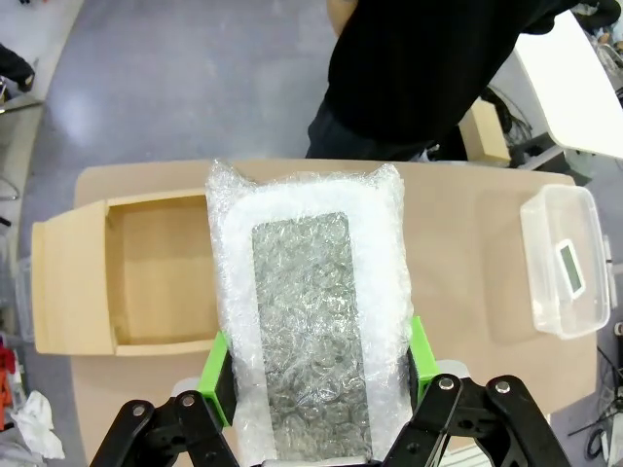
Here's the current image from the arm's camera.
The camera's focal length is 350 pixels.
In this photo, of the spot at pixel x=458, y=337 and the wrapped clock at x=311, y=293, the one closer to the camera is the wrapped clock at x=311, y=293.
In this photo, of the spot at pixel x=556, y=161 and the spot at pixel x=511, y=283, the one closer to the camera is the spot at pixel x=511, y=283.
In this photo, of the spot at pixel x=456, y=69 and the spot at pixel x=61, y=375, the one closer to the camera is the spot at pixel x=456, y=69.
In this photo, of the spot at pixel x=513, y=53 and the spot at pixel x=459, y=378, the one closer to the camera is the spot at pixel x=459, y=378.
Measured point to point, the wrapped clock at x=311, y=293 and the spot at pixel x=61, y=375 are 169 cm apart.
